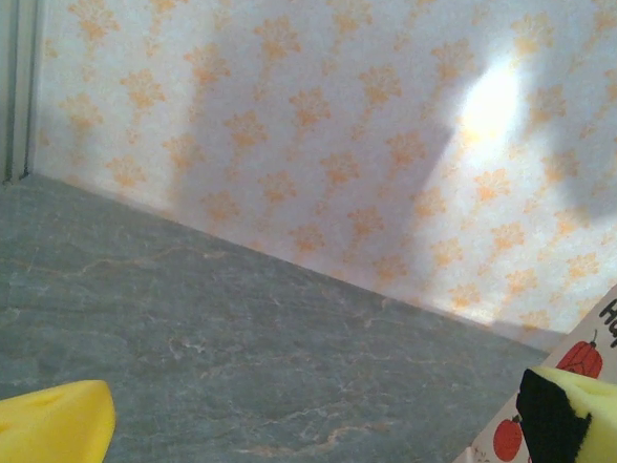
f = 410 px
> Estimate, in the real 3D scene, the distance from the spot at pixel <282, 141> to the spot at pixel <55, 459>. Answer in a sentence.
The 3D distance between the spot at pixel <282, 141> and the spot at pixel <55, 459> comes to 20.7 in.
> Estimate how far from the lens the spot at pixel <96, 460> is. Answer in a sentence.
The spot at pixel <96, 460> sits 3.5 in from the camera.
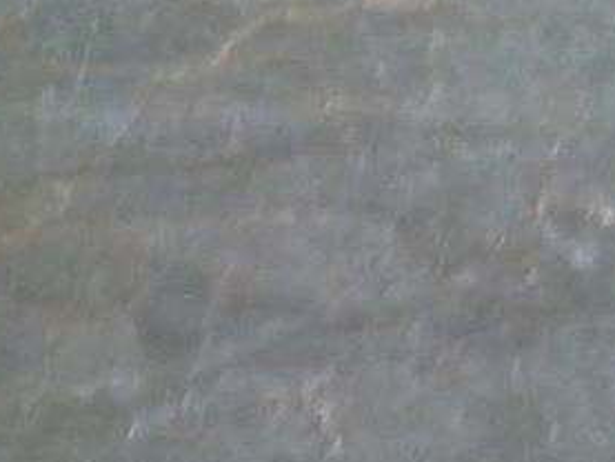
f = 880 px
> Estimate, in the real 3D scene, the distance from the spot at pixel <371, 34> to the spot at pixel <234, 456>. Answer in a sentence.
The 3D distance between the spot at pixel <371, 34> and the spot at pixel <234, 456> comes to 7.1 in.
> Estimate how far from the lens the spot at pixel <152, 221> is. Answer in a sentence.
The spot at pixel <152, 221> sits 10.2 in from the camera.
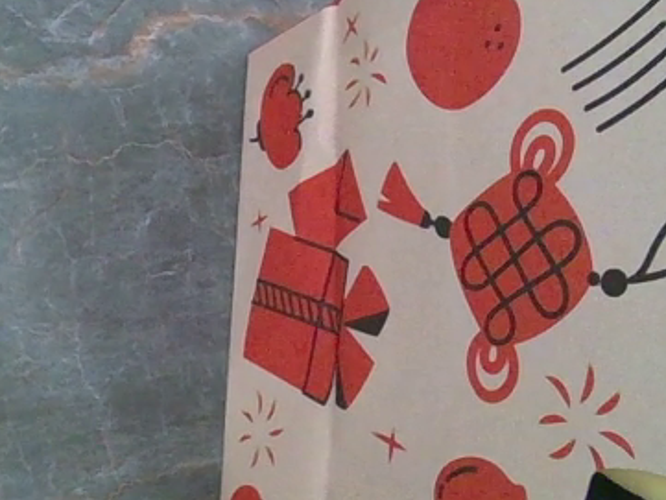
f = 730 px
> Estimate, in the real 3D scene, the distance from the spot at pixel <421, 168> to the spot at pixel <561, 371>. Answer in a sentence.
The 3D distance between the spot at pixel <421, 168> and the spot at pixel <561, 371> comes to 2.5 in.
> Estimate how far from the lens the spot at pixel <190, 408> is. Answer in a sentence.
The spot at pixel <190, 408> sits 9.8 in from the camera.
